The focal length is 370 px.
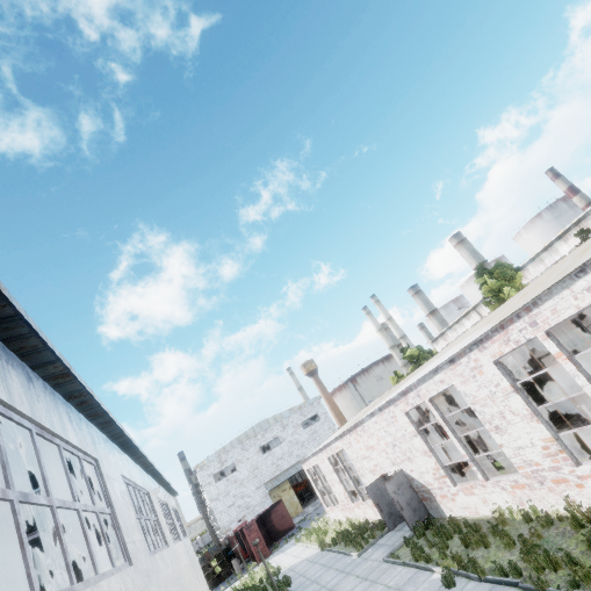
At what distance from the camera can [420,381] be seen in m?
13.5

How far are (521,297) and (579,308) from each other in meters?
3.42

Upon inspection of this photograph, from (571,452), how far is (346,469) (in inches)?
625

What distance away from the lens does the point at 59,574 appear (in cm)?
2571

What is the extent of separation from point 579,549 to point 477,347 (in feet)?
16.5

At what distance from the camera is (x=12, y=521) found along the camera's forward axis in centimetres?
360

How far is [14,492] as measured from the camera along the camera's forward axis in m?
3.76

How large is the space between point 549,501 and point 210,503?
140ft

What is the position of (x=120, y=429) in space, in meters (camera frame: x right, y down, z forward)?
(-4.57, 3.53, 9.98)

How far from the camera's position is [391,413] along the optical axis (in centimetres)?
1600

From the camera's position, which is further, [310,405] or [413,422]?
[310,405]

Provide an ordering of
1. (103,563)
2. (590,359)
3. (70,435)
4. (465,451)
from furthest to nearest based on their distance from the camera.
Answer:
1. (103,563)
2. (590,359)
3. (465,451)
4. (70,435)

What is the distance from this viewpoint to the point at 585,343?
19.8 meters

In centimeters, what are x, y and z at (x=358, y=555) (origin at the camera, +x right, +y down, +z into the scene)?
(301, 1226, 1744)

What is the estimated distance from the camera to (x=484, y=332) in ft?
32.5

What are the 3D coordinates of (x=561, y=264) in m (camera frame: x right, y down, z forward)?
(8.49, -0.98, 11.48)

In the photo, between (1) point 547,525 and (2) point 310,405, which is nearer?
(1) point 547,525

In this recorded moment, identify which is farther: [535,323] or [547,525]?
[547,525]

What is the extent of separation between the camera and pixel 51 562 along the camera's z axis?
19863 millimetres

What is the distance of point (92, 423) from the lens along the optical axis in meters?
8.77

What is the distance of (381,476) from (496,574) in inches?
404

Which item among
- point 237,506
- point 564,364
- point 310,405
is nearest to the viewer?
point 564,364

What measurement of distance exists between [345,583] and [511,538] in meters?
8.40
